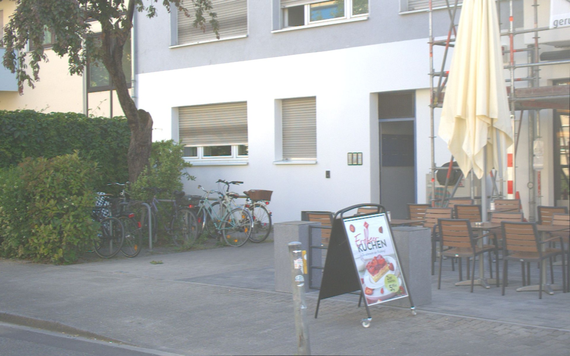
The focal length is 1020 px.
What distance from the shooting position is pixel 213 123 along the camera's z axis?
78.7ft

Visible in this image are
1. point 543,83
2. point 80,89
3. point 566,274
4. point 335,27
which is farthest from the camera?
point 80,89

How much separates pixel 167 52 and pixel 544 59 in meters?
10.4

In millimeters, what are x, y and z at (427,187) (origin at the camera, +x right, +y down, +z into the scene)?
(2805, 251, 19769)

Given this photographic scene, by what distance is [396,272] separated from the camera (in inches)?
403

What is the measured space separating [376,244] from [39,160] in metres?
9.94

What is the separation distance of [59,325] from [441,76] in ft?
35.5

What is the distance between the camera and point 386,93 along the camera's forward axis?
2010cm

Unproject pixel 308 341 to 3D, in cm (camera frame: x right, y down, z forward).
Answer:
(24, 157, 964)

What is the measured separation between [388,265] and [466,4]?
684 centimetres

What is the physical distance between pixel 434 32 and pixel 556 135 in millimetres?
3278

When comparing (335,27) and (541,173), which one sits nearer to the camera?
(541,173)

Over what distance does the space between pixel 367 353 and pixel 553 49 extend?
1009 cm

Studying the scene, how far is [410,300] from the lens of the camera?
10233mm

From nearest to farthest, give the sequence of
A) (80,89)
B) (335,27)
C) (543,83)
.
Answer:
(543,83)
(335,27)
(80,89)

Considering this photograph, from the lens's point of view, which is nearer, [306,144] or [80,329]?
[80,329]

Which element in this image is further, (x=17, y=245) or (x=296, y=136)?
(x=296, y=136)

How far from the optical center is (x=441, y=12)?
62.6 feet

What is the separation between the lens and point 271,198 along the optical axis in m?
18.4

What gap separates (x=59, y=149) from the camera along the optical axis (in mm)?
18962

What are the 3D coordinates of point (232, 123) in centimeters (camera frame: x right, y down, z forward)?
(-116, -117, 2355)

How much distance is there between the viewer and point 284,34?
22.0 m

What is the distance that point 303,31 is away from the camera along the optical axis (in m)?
21.6
